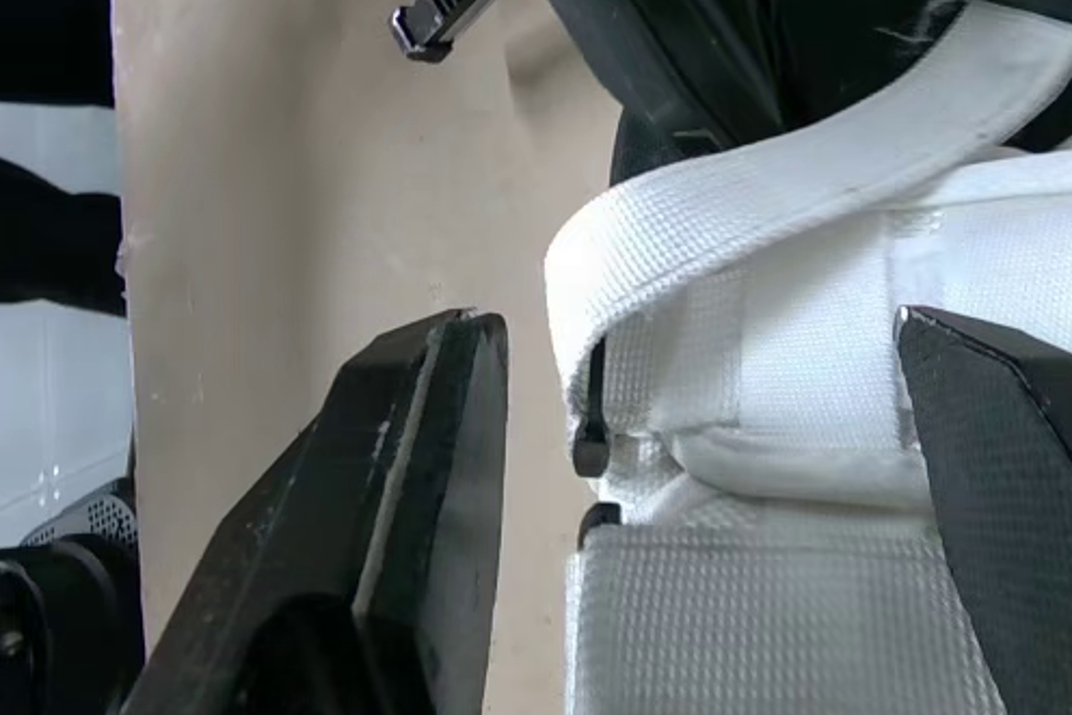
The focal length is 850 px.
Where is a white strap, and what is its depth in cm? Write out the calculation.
Pixel: (818, 642)
Endpoints: (570, 636), (978, 646)
Size in the image = √((978 − 570)² + (646 − 636)²) = 408 px
Real size ≈ 4.5 cm
Depth = focal length × real size ÷ size in the image = 850 × 4.5 ÷ 408 = 9.4 cm
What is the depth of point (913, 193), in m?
0.11
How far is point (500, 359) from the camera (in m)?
0.11
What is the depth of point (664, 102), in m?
0.13
